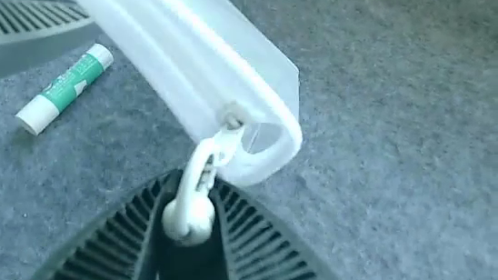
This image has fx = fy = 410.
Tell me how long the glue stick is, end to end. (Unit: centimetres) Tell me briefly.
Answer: close to 8.3 centimeters
